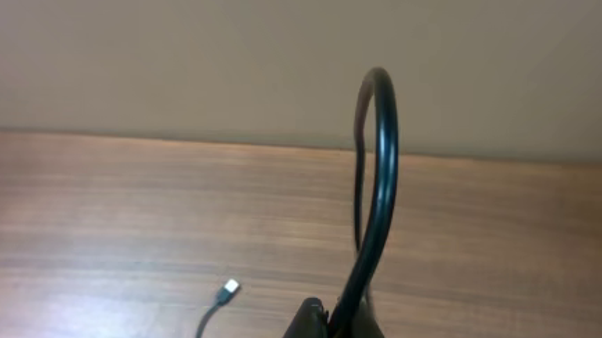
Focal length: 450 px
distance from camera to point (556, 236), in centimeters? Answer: It's roughly 59.2 centimeters from the lens.
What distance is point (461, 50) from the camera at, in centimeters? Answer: I'd estimate 55.1 centimeters.
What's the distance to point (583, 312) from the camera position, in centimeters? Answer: It's about 52.6 centimeters away.
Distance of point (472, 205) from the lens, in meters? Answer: Maybe 0.638 meters.
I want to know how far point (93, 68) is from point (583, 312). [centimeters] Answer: It comes to 75.5 centimeters.
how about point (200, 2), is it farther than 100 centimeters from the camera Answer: No.
